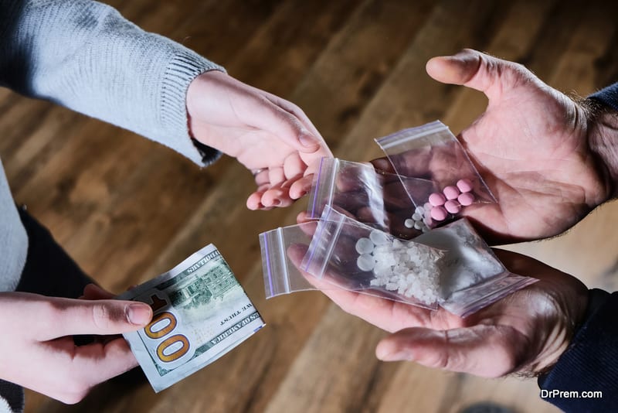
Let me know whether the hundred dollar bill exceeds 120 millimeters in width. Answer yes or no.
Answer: no
